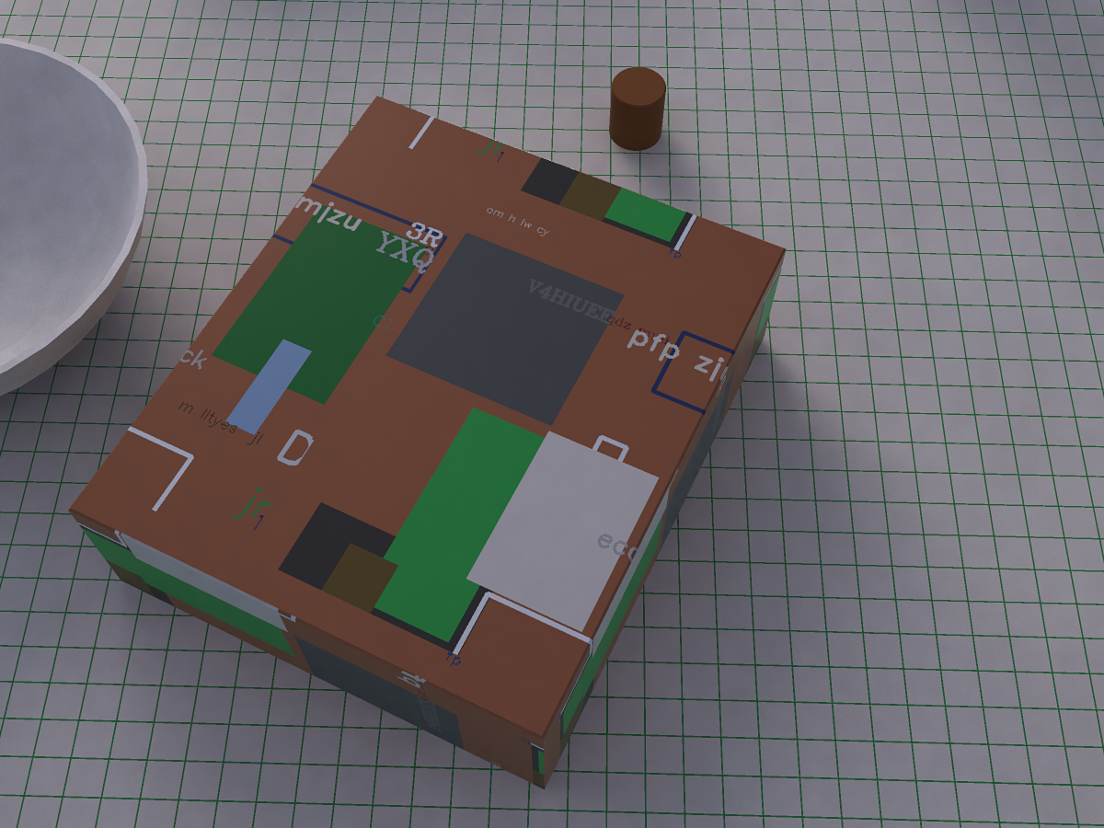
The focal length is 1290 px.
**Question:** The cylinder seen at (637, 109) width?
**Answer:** 2.3 cm

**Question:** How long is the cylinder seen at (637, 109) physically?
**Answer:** 3.5 cm

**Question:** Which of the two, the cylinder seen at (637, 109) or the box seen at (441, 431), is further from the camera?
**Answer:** the cylinder

